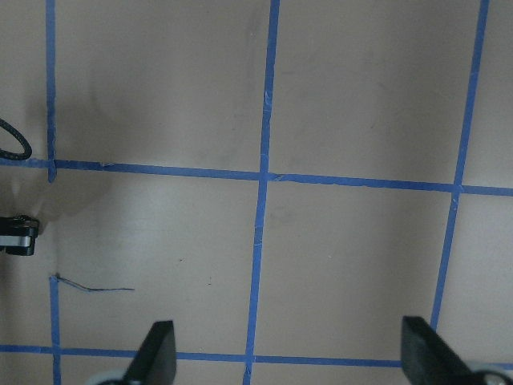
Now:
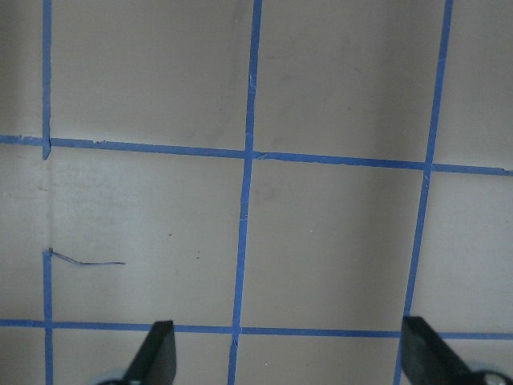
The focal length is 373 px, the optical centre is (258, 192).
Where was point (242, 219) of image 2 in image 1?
[256, 244]
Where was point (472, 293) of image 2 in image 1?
[501, 322]
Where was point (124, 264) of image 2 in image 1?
[133, 290]
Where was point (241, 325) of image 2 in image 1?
[255, 353]
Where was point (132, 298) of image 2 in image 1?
[142, 325]
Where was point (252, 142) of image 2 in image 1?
[268, 163]
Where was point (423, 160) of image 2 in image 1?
[452, 182]
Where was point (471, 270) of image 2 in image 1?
[501, 298]
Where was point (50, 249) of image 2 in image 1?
[56, 274]
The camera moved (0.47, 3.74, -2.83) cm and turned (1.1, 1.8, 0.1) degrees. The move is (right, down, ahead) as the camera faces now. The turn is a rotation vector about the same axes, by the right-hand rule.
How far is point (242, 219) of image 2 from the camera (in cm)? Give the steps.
Match in image 1: (256, 244)
Lens distortion: small
Without the rotation = (256, 244) rotated by (-1.1, -1.8, -0.1) degrees = (244, 251)
Parallax in y = 251 - 219 = 32 px
Pixels from centre = 251 - 192 = 59 px
Depth = (focal length × move down - pixels from centre × move ahead) / parallax = (373 × 3.74 - 59 × (-2.83)) / 32 = (1395.02 - (-166.97)) / 32 = 1561.99 / 32 = 48.8 cm
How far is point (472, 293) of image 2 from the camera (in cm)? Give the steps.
Match in image 1: (501, 322)
Lens distortion: small
Without the rotation = (501, 322) rotated by (-1.1, -1.8, -0.1) degrees = (486, 327)
Parallax in y = 327 - 293 = 34 px
Pixels from centre = 327 - 192 = 135 px
Depth = (focal length × move down - pixels from centre × move ahead) / parallax = (373 × 3.74 - 135 × (-2.83)) / 34 = (1395.02 - (-382.05)) / 34 = 1777.07 / 34 = 52.3 cm
